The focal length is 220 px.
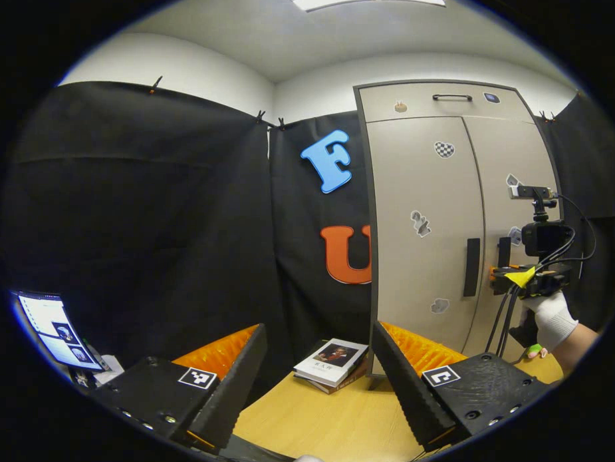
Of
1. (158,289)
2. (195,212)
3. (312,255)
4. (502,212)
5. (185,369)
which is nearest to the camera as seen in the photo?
(185,369)

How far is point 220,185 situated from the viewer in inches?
31.38

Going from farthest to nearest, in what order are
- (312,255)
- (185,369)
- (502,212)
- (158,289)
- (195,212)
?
(312,255) > (195,212) > (158,289) > (502,212) > (185,369)

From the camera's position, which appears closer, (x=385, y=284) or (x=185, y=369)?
(x=185, y=369)

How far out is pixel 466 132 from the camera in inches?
13.28

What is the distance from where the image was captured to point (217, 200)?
0.79 meters

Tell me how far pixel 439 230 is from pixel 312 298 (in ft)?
2.46

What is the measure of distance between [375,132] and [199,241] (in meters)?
0.70

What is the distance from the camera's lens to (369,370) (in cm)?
47.1

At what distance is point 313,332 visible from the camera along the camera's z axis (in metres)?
1.00

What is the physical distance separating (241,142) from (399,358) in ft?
3.31

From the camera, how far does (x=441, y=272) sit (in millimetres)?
386

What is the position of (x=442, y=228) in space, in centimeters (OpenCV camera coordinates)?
(28.3, -0.7, 38.3)

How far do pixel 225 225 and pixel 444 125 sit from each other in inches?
32.67

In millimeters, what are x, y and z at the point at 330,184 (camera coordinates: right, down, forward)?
(100, -236, 930)

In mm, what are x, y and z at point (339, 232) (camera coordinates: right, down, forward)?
(139, 8, 918)

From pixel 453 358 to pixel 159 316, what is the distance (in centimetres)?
81.9

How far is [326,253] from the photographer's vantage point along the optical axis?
945 millimetres

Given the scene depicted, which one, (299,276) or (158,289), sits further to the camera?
(299,276)

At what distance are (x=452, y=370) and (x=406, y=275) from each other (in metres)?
0.40

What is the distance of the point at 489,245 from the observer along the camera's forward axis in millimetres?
336

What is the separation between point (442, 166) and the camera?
373 millimetres

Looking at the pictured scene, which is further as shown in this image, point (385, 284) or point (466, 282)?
point (385, 284)
